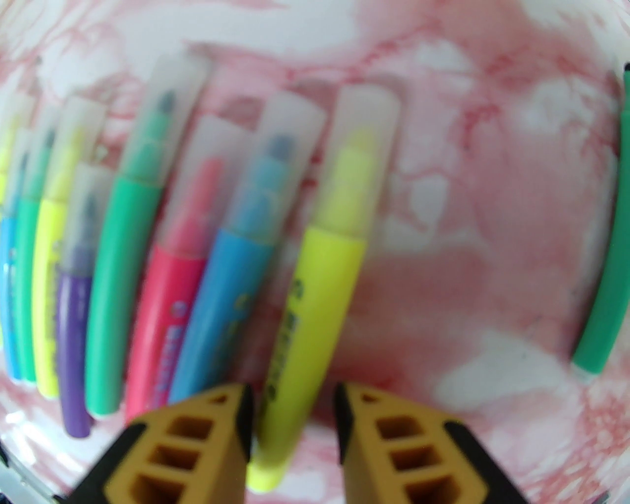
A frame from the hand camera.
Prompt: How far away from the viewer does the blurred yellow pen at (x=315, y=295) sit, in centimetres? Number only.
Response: 7.5

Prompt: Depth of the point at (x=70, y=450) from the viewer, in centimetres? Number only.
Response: 12.8

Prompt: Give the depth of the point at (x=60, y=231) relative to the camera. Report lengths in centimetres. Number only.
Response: 9.0

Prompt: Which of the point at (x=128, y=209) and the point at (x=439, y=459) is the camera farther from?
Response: point at (x=128, y=209)

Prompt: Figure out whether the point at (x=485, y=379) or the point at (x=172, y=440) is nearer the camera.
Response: point at (x=172, y=440)

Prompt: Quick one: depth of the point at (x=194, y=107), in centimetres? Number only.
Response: 8.8

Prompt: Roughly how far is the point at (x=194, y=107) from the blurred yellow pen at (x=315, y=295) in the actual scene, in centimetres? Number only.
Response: 6.3

